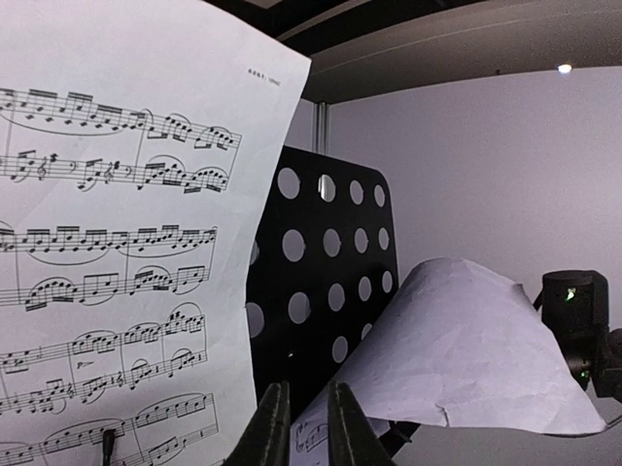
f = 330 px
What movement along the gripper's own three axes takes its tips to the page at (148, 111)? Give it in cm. 6.1 centimetres to the left, 8.0 centimetres up and 5.6 centimetres forward
